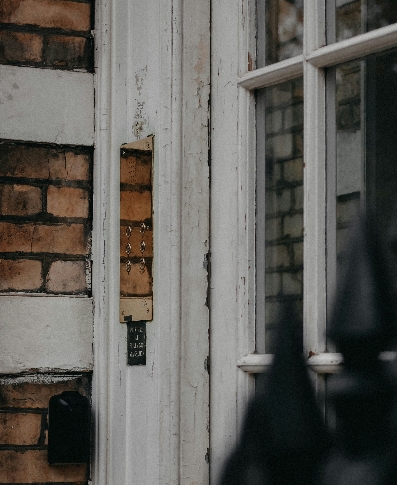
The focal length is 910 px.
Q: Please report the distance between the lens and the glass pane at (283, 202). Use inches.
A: The glass pane at (283, 202) is at a depth of 64.7 in.
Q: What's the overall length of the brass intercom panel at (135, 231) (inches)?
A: At full length, the brass intercom panel at (135, 231) measures close to 14.4 in.
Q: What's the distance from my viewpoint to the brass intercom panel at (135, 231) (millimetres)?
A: The depth of the brass intercom panel at (135, 231) is 1839 mm.
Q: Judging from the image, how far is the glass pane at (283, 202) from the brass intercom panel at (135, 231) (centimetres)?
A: The estimated distance from the brass intercom panel at (135, 231) to the glass pane at (283, 202) is 34.6 cm.
